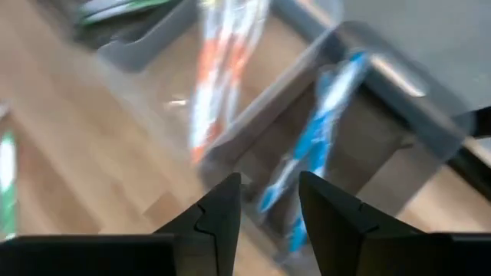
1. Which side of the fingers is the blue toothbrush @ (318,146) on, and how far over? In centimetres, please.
Roughly 5.5 centimetres right.
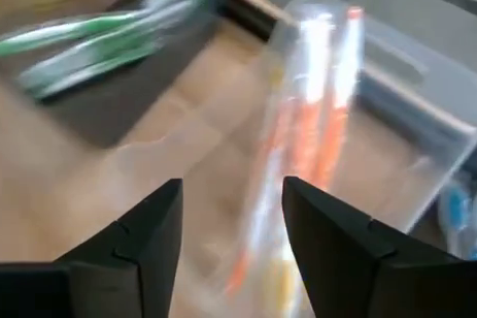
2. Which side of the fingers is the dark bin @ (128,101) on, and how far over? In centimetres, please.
Roughly 8.1 centimetres left.
